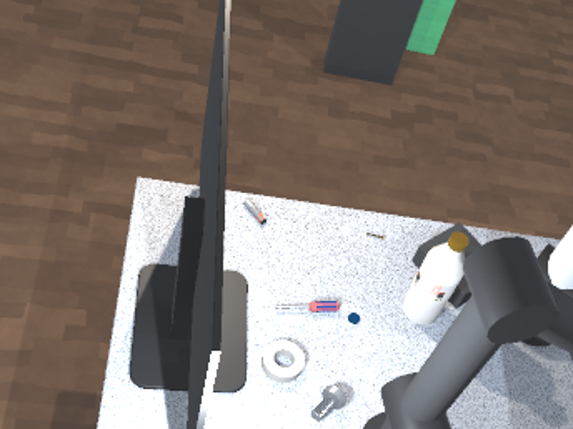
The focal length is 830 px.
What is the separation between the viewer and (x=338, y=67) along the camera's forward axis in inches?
104.13

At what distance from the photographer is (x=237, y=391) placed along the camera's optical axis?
48.56 inches

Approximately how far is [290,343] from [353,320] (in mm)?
128

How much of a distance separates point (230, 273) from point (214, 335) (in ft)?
1.959

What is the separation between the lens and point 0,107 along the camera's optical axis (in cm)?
233.6

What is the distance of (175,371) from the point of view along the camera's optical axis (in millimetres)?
1230

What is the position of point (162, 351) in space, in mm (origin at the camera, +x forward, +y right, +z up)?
(1247, -185, -205)

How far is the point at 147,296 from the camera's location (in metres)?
1.303

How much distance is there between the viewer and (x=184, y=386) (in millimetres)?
1217

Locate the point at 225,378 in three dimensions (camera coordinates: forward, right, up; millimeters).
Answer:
(1236, -92, -245)

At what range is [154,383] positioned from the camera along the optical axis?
1.212 meters

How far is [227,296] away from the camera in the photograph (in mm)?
1328

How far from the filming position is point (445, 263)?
1.256 metres

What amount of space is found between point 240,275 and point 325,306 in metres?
0.147

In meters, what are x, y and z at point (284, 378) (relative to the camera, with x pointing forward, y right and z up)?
(1.246, -0.005, -0.248)
